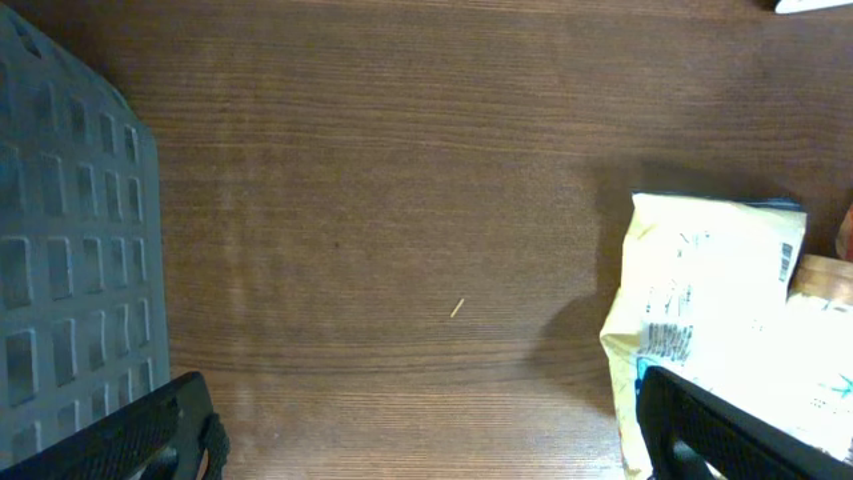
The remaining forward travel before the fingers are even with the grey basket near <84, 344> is 8.9 centimeters.
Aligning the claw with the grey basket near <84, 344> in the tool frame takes 16.2 centimeters left and 6.1 centimeters down.
